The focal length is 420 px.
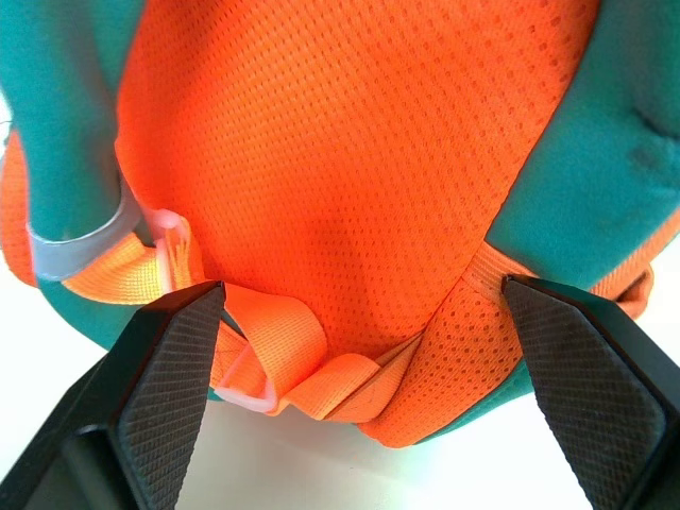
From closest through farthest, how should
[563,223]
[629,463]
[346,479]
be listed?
[629,463] → [563,223] → [346,479]

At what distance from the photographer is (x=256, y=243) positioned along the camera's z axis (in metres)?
0.140

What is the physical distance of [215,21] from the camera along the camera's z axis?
117 millimetres

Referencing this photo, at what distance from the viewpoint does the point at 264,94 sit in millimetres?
118

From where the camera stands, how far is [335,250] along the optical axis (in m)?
0.125

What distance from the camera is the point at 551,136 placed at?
0.265ft

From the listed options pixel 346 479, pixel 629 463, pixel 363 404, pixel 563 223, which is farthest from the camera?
pixel 346 479

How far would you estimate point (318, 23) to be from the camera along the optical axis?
101 mm

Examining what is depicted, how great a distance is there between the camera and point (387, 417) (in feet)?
0.447

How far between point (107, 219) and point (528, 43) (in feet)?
0.346

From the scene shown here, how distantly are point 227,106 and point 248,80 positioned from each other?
1.2 centimetres

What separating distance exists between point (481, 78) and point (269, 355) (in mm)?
91

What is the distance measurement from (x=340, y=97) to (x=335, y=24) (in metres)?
0.016

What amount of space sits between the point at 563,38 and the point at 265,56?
0.073 metres

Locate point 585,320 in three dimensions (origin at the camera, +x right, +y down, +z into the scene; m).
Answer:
(0.043, 0.011, 0.072)

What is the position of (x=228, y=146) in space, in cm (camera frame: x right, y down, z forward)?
(-3.3, -3.4, 13.1)

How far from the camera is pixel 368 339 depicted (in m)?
0.126

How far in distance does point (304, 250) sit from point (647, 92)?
0.092m

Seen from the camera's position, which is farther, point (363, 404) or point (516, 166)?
point (363, 404)

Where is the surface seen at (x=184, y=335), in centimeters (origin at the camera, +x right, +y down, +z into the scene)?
(-2.8, 1.5, 7.8)

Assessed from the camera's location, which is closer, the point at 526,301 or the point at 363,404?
the point at 526,301

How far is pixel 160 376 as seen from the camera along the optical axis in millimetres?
68

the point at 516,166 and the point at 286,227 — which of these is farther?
the point at 286,227
